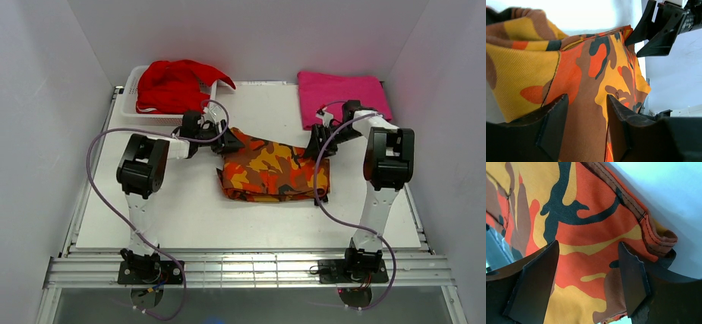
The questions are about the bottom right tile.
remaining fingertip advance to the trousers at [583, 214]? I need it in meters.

0.013m

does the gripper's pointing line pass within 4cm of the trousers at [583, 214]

Yes

